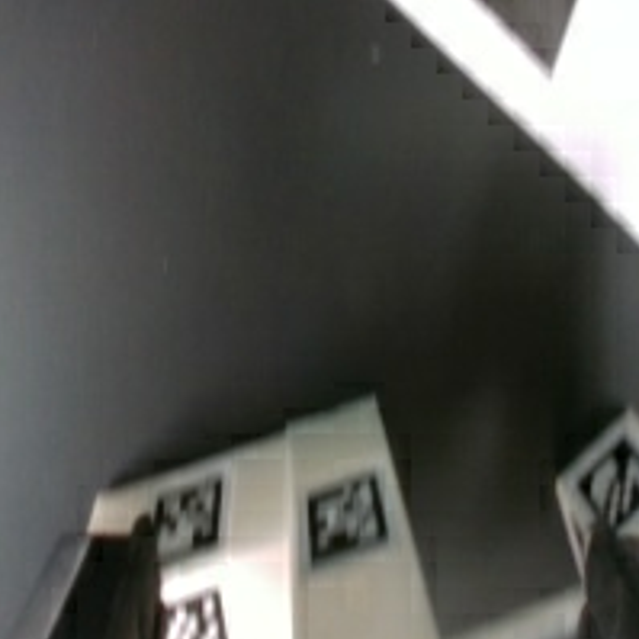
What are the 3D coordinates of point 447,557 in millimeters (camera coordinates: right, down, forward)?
(46, 48, 183)

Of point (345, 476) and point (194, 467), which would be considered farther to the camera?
point (194, 467)

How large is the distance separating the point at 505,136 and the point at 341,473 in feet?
0.256

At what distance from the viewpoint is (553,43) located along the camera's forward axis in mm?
153

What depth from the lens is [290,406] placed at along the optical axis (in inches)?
6.60

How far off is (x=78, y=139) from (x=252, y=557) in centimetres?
8.3

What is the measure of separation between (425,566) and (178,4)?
0.133m

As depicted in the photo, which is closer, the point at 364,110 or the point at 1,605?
the point at 364,110

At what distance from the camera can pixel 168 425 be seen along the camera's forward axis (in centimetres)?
16.5

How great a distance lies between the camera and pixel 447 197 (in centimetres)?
15.9

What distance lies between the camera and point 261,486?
15.5 centimetres

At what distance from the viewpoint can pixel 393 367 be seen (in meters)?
0.168

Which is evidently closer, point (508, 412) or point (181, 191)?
point (181, 191)

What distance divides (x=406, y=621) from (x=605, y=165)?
11.0 centimetres

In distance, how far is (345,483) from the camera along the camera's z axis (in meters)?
0.145

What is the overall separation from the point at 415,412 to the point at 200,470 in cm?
7.2

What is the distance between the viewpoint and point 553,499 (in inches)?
7.18

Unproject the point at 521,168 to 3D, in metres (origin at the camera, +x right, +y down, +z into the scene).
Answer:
(0.065, -0.027, 0.159)

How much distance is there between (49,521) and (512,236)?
158 millimetres

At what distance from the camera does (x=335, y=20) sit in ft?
0.482

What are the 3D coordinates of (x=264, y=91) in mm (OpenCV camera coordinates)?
(-16, -38, 149)
